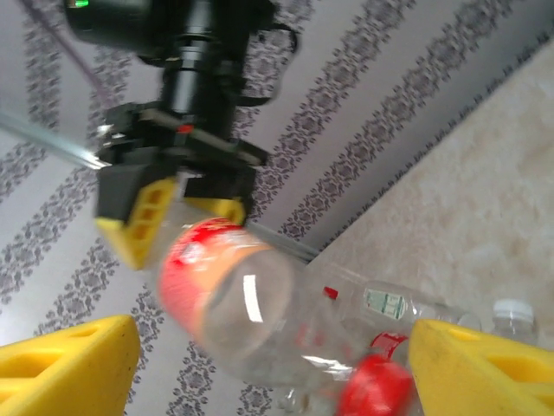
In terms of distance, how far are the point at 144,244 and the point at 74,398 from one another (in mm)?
141

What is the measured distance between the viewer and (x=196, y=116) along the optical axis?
0.691 ft

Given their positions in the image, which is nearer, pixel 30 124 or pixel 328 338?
pixel 328 338

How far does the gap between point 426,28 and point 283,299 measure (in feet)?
1.898

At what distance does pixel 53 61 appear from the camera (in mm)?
683

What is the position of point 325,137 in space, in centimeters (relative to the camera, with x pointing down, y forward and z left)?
(-15.5, 71.9, -11.5)

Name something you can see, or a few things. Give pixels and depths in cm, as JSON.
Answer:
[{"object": "red cap", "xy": [374, 391], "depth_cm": 11.7}]

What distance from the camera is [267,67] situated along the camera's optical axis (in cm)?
63.0

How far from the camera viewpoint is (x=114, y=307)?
681 mm

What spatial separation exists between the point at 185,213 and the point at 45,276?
0.607 meters

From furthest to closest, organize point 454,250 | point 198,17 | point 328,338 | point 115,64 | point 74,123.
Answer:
point 74,123
point 115,64
point 454,250
point 198,17
point 328,338

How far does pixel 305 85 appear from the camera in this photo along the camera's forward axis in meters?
0.645

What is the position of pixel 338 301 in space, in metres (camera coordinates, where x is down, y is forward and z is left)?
(0.186, 0.701, -0.138)

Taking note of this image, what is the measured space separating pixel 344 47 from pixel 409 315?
446mm

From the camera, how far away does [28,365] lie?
7.2 centimetres

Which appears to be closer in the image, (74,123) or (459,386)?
(459,386)

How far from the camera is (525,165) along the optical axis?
423 mm

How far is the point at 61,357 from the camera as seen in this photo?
7.0cm
